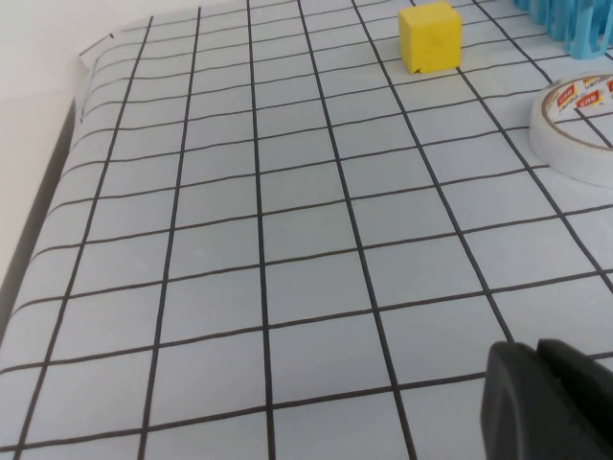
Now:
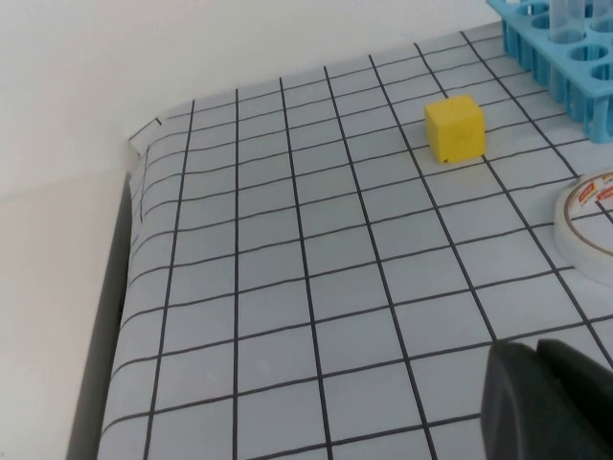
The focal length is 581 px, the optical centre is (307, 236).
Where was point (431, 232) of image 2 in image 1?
[397, 134]
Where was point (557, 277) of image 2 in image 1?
[531, 175]
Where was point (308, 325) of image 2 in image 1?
[255, 217]
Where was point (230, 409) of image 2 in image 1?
[157, 294]
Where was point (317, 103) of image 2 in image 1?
[285, 21]
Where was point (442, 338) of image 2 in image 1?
[401, 230]
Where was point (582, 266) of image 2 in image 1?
[560, 164]
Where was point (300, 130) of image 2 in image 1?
[264, 44]
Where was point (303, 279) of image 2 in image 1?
[253, 175]
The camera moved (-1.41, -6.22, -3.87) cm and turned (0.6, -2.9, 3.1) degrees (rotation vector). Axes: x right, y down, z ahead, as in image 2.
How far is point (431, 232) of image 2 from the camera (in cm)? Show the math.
Match in image 1: (397, 134)
Lens distortion: small
Corrected for the turn = (397, 134) rotated by (-0.6, 2.9, -3.1) degrees = (422, 134)
Shift in y = 134 − 232 = -98 px
Pixels from centre = 134 − 236 = -102 px
Depth = (focal length × move down − pixels from centre × move ahead) / shift = (581 × (-6.22) − (-102) × (-3.87)) / (-98) = (-3613.82 − 394.74) / (-98) = -4008.56 / (-98) = 40.9 cm
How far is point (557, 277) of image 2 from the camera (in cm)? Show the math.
Match in image 1: (531, 175)
Lens distortion: small
Corrected for the turn = (531, 175) rotated by (-0.6, 2.9, -3.1) degrees = (562, 167)
Shift in y = 167 − 277 = -110 px
Pixels from centre = 167 − 236 = -69 px
Depth = (focal length × move down − pixels from centre × move ahead) / shift = (581 × (-6.22) − (-69) × (-3.87)) / (-110) = (-3613.82 − 267.03) / (-110) = -3880.85 / (-110) = 35.3 cm
